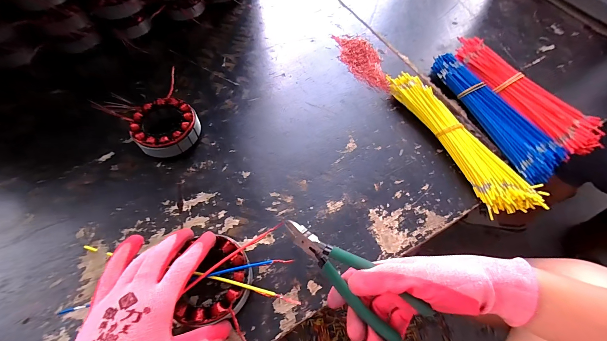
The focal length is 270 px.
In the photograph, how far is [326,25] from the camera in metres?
0.545

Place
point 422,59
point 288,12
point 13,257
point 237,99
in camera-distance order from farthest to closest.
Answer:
point 288,12, point 422,59, point 237,99, point 13,257

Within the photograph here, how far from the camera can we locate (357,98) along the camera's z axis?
45.8 cm

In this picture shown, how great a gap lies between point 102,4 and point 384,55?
1.597 ft

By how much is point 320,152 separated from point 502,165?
25.0 cm

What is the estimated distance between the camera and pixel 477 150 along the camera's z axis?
1.251 feet

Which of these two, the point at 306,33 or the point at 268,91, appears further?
the point at 306,33

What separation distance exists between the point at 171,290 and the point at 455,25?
0.677 m

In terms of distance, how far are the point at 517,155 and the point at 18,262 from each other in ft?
2.145

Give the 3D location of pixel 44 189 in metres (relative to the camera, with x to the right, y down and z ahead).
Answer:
(-0.338, 0.025, 0.355)

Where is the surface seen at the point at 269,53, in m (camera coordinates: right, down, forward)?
(-0.064, -0.217, 0.507)

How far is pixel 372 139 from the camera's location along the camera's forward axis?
416mm

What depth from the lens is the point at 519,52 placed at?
0.532 m

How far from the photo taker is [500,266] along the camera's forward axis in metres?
0.225

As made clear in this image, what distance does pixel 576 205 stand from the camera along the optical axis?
0.939 m

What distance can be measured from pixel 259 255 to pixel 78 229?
22.4 cm

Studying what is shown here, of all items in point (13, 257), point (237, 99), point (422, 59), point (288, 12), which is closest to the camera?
point (13, 257)

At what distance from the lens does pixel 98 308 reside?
222mm

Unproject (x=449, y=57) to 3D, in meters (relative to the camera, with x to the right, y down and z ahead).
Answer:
(0.253, -0.196, 0.472)

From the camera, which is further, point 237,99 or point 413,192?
point 237,99

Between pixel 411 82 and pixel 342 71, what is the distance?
121 millimetres

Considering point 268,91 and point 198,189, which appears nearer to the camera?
point 198,189

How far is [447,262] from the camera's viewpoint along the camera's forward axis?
8.94 inches
